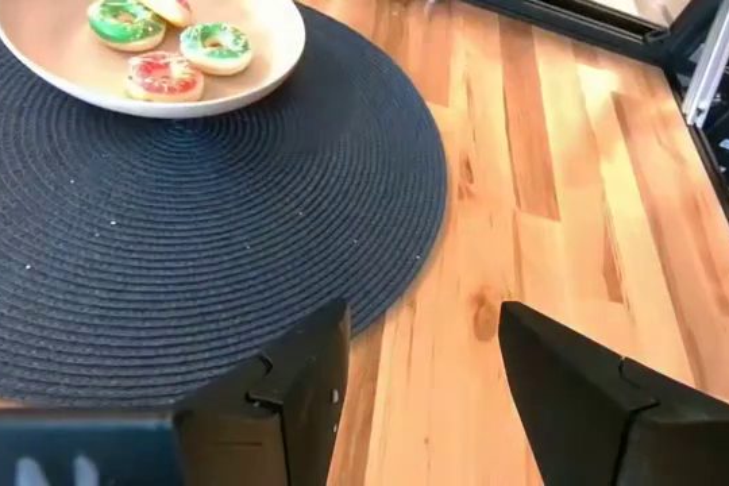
**Question:** lateral offset of the beige plate near (x=273, y=54) from the gripper fingers?
[A] 107 mm to the left [B] 107 mm to the right
**Answer:** [A]

**Question:** What is the remaining forward travel for the fingers to reach the beige plate near (x=273, y=54)?
[A] 530 mm [B] 1010 mm [C] 278 mm [D] 1925 mm
**Answer:** [C]

**Question:** in my own camera frame should I move up or down so I'm pointing straight at the beige plate near (x=273, y=54)
[A] down [B] up
**Answer:** [B]

